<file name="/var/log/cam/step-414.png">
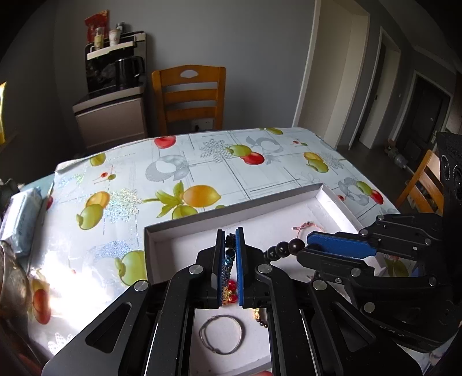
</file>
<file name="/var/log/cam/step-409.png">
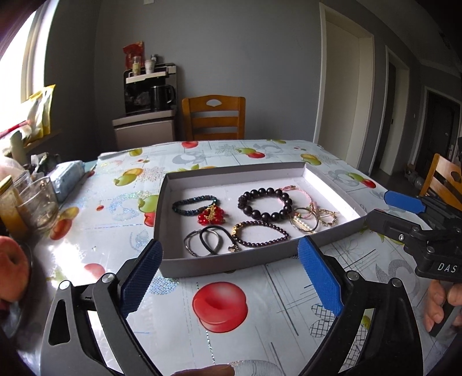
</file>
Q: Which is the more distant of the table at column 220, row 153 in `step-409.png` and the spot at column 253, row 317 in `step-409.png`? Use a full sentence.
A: Of the table at column 220, row 153 in `step-409.png` and the spot at column 253, row 317 in `step-409.png`, the one sitting further away is the table at column 220, row 153 in `step-409.png`.
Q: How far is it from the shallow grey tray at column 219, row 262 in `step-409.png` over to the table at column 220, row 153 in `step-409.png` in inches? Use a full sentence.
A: The segment joining the shallow grey tray at column 219, row 262 in `step-409.png` and the table at column 220, row 153 in `step-409.png` has a length of 14.8 in.
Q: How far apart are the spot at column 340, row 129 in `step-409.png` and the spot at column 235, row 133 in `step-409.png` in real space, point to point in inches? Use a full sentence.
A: The vector from the spot at column 340, row 129 in `step-409.png` to the spot at column 235, row 133 in `step-409.png` has a length of 60.7 in.
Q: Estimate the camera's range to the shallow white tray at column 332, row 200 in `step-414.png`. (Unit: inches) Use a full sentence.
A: Seen from the camera, the shallow white tray at column 332, row 200 in `step-414.png` lies at a depth of 10.8 in.
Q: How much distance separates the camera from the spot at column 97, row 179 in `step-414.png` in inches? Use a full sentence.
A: The image puts the spot at column 97, row 179 in `step-414.png` at a depth of 11.8 in.
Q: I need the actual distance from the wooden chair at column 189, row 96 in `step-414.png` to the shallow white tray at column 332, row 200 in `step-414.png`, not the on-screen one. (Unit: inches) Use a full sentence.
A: The estimated distance from the shallow white tray at column 332, row 200 in `step-414.png` to the wooden chair at column 189, row 96 in `step-414.png` is 37.0 in.
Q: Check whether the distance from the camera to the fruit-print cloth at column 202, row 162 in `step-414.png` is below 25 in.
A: yes
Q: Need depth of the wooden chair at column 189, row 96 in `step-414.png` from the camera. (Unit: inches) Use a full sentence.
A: The camera is separated from the wooden chair at column 189, row 96 in `step-414.png` by 35.5 in.
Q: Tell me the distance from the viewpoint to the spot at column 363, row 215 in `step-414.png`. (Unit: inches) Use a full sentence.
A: From the lens, the spot at column 363, row 215 in `step-414.png` is about 11.5 in away.
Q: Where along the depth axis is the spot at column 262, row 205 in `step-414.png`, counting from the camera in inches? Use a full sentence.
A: The spot at column 262, row 205 in `step-414.png` is at a depth of 10.2 in.
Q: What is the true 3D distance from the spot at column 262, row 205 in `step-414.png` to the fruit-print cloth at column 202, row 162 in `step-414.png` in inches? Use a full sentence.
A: The segment joining the spot at column 262, row 205 in `step-414.png` and the fruit-print cloth at column 202, row 162 in `step-414.png` has a length of 6.7 in.
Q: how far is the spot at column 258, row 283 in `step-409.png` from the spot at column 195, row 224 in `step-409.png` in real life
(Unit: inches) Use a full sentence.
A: The segment joining the spot at column 195, row 224 in `step-409.png` and the spot at column 258, row 283 in `step-409.png` has a length of 4.9 in.
